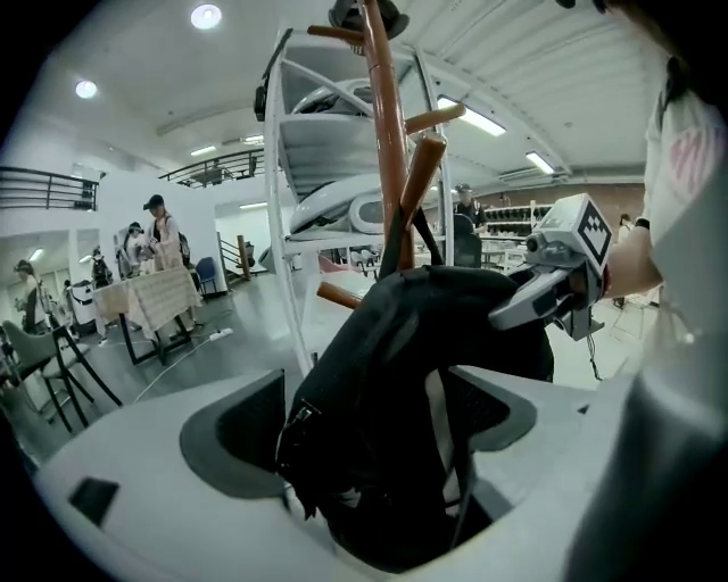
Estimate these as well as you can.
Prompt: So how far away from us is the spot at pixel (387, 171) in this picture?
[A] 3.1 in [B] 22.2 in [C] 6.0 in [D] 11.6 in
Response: C

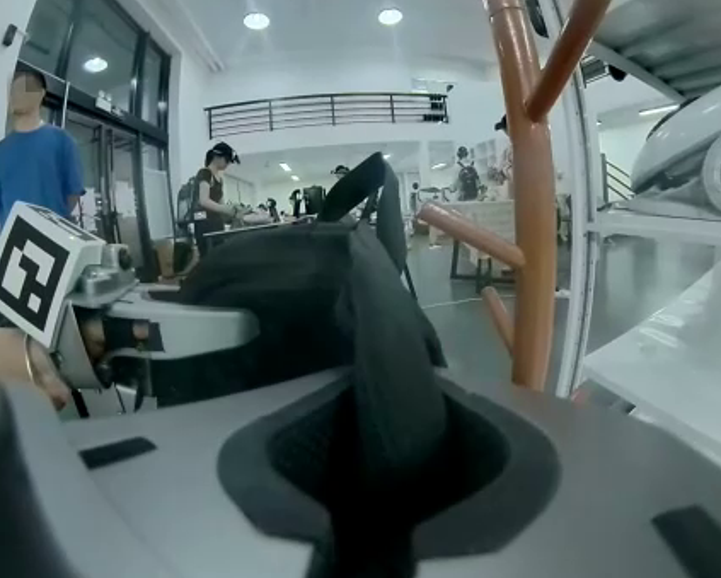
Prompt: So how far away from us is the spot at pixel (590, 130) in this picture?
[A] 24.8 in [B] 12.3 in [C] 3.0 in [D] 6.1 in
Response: B

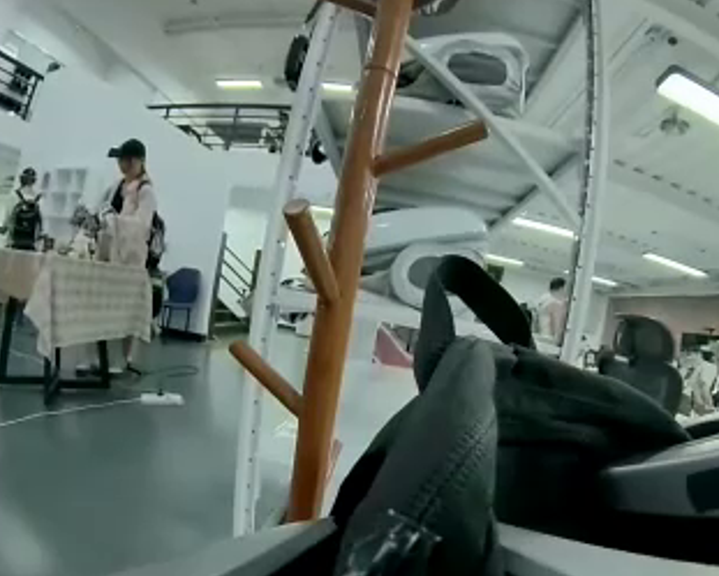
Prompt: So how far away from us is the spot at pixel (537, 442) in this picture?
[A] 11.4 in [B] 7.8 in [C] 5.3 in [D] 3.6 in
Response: C

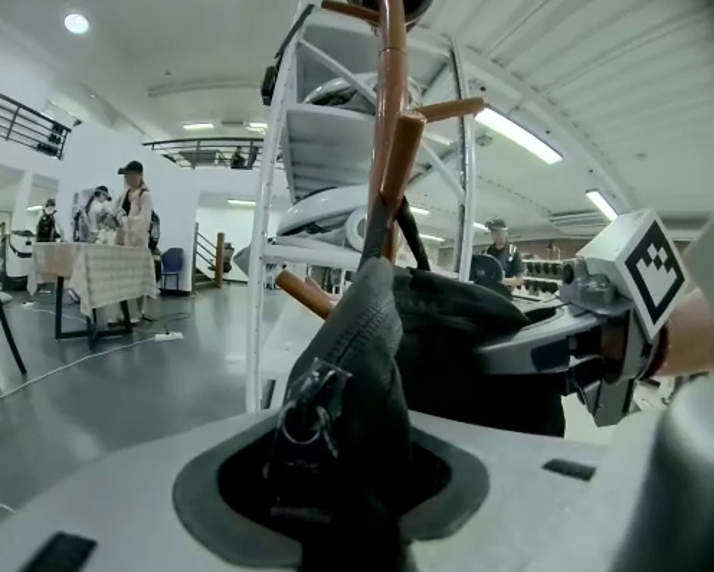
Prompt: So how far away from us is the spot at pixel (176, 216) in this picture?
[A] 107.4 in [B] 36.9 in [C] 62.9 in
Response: A

